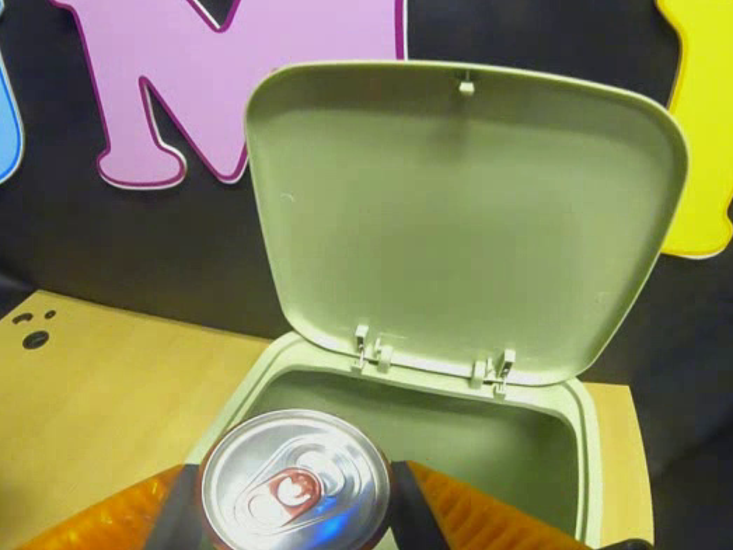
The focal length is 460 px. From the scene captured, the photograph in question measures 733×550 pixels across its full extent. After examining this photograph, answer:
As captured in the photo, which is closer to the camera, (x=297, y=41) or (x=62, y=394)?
(x=297, y=41)

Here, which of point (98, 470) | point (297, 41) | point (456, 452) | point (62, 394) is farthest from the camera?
point (62, 394)

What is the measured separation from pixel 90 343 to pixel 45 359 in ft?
0.289

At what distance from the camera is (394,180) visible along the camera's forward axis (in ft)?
0.644

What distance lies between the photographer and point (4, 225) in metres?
0.541

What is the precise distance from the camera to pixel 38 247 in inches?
22.90

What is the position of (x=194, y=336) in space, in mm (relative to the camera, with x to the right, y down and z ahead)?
(-274, 112, 679)

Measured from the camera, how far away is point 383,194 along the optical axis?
0.667ft

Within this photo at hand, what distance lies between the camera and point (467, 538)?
0.092 m

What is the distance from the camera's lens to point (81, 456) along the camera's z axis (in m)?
0.441

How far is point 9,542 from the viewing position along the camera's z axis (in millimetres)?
300

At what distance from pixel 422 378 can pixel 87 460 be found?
1.486 feet

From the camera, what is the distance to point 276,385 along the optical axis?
27.6 cm

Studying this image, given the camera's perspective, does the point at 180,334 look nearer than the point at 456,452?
No

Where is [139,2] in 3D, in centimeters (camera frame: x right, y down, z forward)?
(-17.9, -26.9, 28.0)

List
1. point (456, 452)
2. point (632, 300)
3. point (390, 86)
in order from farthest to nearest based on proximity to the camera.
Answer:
point (456, 452)
point (632, 300)
point (390, 86)

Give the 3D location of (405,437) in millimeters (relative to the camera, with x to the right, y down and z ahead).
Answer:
(36, 148, 345)

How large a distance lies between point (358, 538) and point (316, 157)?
6.78 inches

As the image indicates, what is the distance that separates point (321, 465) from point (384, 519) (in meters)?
0.027

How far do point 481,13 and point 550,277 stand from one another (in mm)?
221

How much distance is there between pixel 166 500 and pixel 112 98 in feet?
1.346

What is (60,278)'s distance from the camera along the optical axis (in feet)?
2.147
